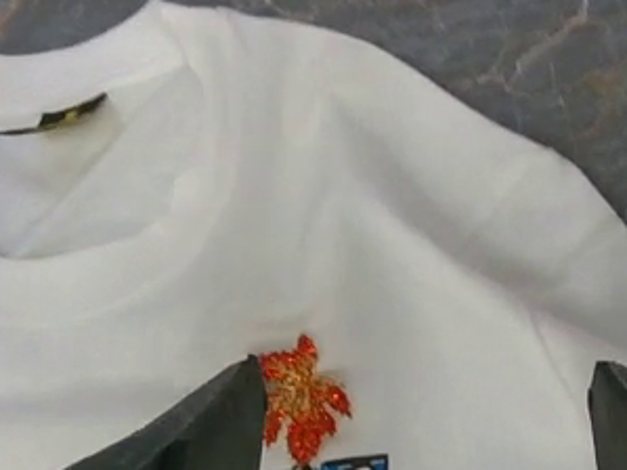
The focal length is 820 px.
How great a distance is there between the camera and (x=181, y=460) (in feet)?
0.341

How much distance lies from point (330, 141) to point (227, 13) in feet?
0.253

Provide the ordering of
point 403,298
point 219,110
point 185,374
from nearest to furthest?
point 403,298 → point 185,374 → point 219,110

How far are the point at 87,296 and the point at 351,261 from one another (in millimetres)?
124

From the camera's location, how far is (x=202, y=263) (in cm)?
33.9

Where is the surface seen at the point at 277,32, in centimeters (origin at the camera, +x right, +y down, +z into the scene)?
(-1.3, -8.1, 34.1)

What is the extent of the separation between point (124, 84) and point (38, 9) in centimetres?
7.9

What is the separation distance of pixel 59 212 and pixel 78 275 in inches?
1.27

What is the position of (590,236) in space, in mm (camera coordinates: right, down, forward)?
(94, 0, 270)

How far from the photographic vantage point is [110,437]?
337 millimetres

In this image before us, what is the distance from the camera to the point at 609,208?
26.8 centimetres

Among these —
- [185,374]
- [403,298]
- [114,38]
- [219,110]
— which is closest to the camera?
[403,298]

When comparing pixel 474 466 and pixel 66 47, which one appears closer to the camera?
pixel 474 466

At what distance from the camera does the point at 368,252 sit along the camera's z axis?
0.300m

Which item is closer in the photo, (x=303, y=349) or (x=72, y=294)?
(x=303, y=349)

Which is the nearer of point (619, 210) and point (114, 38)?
point (619, 210)

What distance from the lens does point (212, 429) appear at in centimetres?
11.9

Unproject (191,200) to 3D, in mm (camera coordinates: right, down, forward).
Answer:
(-48, -14, 349)

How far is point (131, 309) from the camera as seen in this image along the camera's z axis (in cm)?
34.9

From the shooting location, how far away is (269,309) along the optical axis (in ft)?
1.044

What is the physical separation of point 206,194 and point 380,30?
0.319ft

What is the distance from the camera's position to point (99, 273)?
1.181 ft

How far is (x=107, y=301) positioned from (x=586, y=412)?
20.2 centimetres
